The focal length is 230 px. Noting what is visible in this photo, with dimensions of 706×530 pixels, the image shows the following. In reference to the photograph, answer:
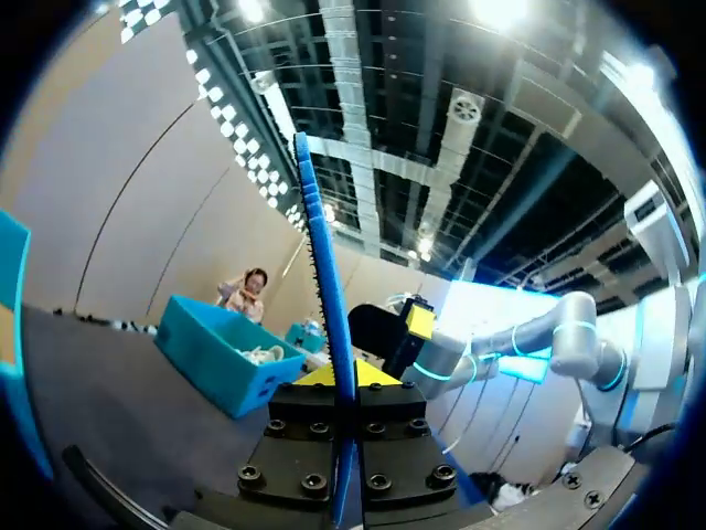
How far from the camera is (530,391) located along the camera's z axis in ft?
5.20

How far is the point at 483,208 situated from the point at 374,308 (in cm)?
620.5

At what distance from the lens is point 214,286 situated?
86.97 inches

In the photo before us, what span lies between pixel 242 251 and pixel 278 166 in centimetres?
493.2

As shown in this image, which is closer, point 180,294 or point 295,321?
point 180,294

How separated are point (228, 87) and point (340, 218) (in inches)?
221.06

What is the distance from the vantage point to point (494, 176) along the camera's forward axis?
4379 mm

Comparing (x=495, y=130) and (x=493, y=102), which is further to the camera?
(x=495, y=130)

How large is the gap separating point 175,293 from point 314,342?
1426mm

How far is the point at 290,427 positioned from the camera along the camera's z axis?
66 mm

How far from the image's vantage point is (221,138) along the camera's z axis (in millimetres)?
1504

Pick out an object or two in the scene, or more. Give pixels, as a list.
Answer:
- insole (323,265)

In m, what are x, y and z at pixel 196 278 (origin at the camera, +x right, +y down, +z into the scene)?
(-1.533, 0.084, 1.958)

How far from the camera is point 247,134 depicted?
5.24 m

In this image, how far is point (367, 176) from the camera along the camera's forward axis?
5792 mm

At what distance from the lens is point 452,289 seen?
186.7cm

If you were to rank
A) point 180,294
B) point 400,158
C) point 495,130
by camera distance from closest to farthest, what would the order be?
point 180,294
point 495,130
point 400,158

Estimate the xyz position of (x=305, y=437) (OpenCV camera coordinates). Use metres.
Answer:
(-0.015, 0.055, 0.062)
